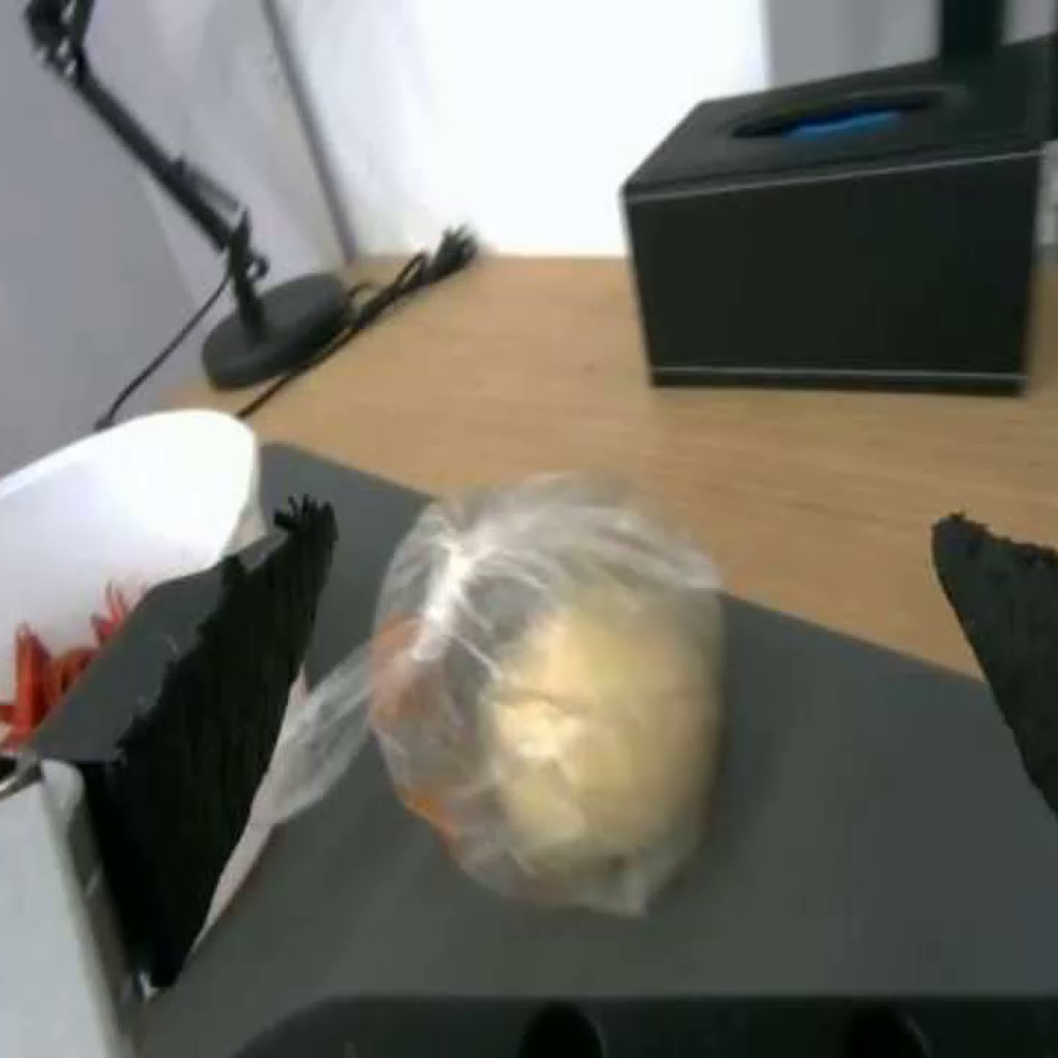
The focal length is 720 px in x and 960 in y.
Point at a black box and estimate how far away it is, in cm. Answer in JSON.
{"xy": [842, 272], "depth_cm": 34.6}
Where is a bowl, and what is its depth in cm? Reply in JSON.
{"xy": [56, 589], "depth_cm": 37.0}
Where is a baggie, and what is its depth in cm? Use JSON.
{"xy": [556, 706], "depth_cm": 21.4}
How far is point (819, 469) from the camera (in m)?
0.345
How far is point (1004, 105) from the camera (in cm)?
32.8
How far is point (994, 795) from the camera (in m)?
0.219
